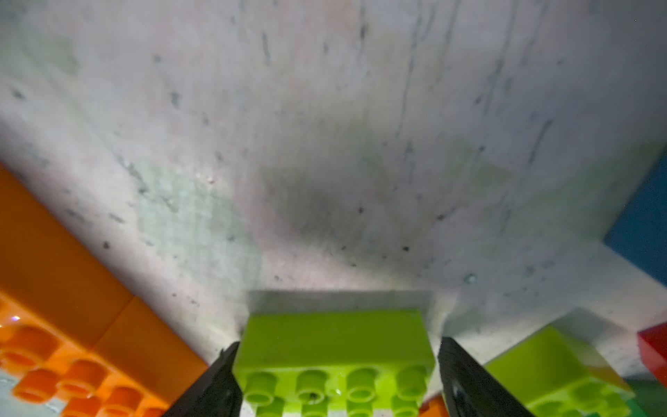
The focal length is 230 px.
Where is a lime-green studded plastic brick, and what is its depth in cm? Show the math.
Pixel: (353, 362)
Opposite edges: (234, 364), (434, 364)
Span in pixels = 434 - 234 = 200 px
Actual span ≈ 6.3 cm
Depth = focal length × actual span / span in pixels = 230 × 6.3 / 200 = 7.2 cm
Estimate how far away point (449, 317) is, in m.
0.092
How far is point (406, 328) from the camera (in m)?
0.082
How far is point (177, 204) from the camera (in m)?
0.064
